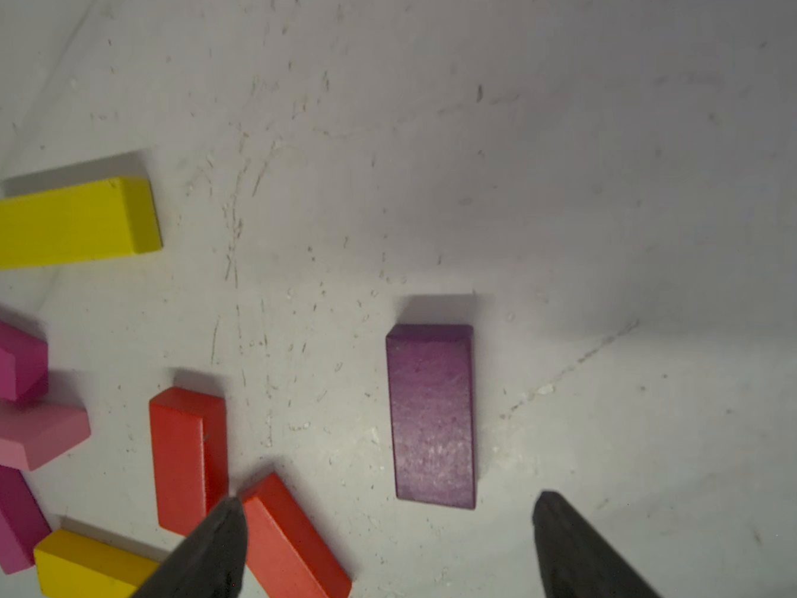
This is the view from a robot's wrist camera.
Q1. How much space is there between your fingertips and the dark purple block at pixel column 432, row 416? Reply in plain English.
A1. Straight-line range from the fingertips to the dark purple block at pixel column 432, row 416: 4.5 centimeters.

